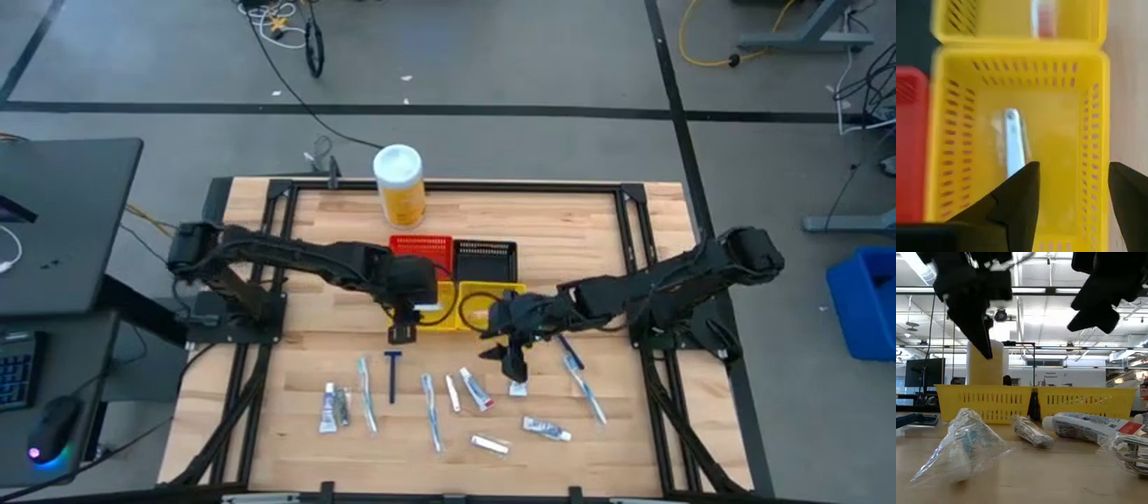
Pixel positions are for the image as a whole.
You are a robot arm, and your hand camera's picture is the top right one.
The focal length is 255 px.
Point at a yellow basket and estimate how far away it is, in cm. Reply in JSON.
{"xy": [1094, 136], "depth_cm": 17.8}
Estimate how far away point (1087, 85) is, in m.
0.199
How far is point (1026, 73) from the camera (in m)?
0.189
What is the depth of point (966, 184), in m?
0.199
